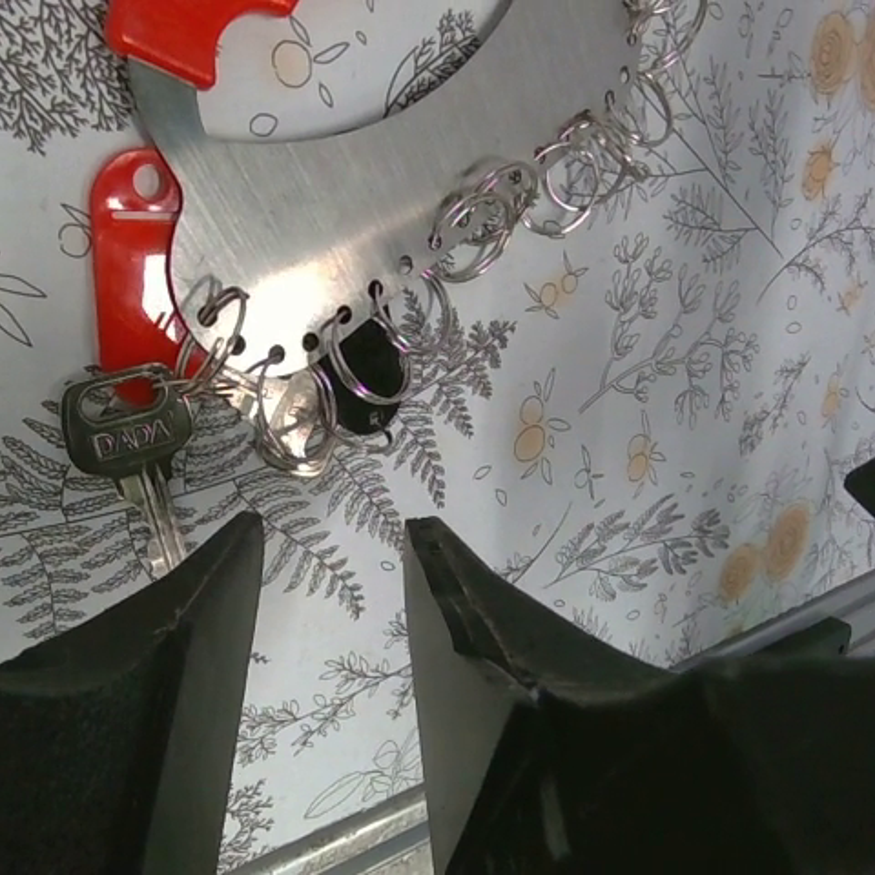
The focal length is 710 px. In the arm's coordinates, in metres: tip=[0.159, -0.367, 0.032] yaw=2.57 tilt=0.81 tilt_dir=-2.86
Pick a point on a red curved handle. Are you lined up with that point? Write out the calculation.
Red curved handle: at (170, 35)
Where the gripper would land if lowered vertically: (274, 501)
Offset right in the picture ≈ -0.021 m
Offset up in the picture ≈ 0.095 m
Picture right, in the arm's axes = (cos(yaw), sin(yaw)) = (cos(2.57), sin(2.57)) = (-0.841, 0.541)
Picture up, in the arm's axes = (-sin(yaw), cos(yaw)) = (-0.541, -0.841)
Move = offset right × picture right + offset up × picture up = -0.021 × (-0.841, 0.541) + 0.095 × (-0.541, -0.841) = (-0.034, -0.091) m
Target = tip + move = (0.159, -0.367) + (-0.034, -0.091) = (0.125, -0.458) m
Length of the move = √((-0.034)² + (-0.091)²) = 0.097 m
Lined up (within 0.02 m)? 0.097 ≥ 0.02, so no
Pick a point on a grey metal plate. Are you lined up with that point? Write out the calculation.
Grey metal plate: at (296, 223)
Where the gripper would land if lowered vertically: (274, 501)
Offset right in the picture ≈ 0.007 m
Offset up in the picture ≈ 0.063 m
Picture right, in the arm's axes = (cos(yaw), sin(yaw)) = (cos(2.57), sin(2.57)) = (-0.841, 0.541)
Picture up, in the arm's axes = (-sin(yaw), cos(yaw)) = (-0.541, -0.841)
Move = offset right × picture right + offset up × picture up = 0.007 × (-0.841, 0.541) + 0.063 × (-0.541, -0.841) = (-0.040, -0.049) m
Target = tip + move = (0.159, -0.367) + (-0.040, -0.049) = (0.119, -0.416) m
Length of the move = √((-0.040)² + (-0.049)²) = 0.063 m
Lined up (within 0.02 m)? 0.063 ≥ 0.02, so no
